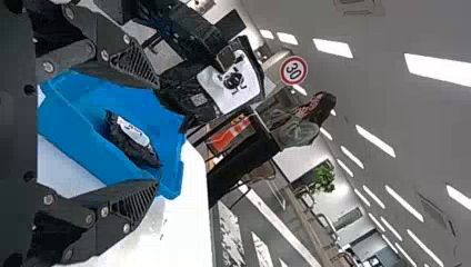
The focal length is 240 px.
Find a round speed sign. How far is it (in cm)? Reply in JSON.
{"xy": [293, 71], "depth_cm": 360.5}
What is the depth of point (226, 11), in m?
6.490
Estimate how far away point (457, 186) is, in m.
3.329
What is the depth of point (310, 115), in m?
2.098
